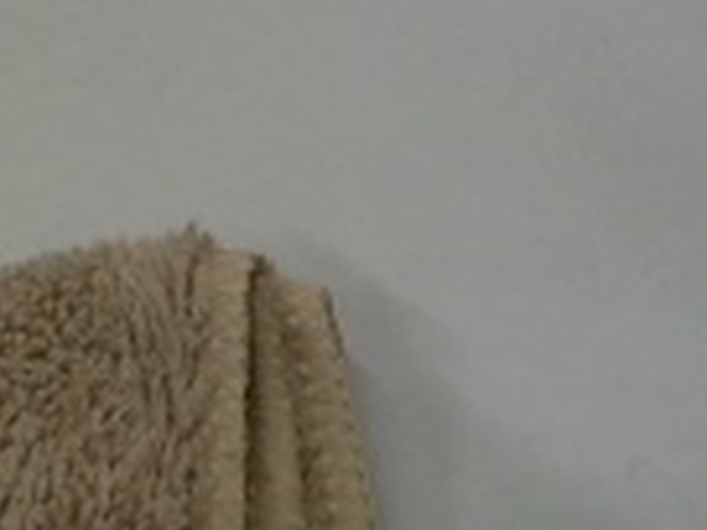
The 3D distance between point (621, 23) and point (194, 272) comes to 3.1 in.
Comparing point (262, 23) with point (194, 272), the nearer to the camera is point (194, 272).
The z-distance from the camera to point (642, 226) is 6.1 in.
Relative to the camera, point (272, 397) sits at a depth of 5.4 in.
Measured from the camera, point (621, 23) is 6.9 in away.
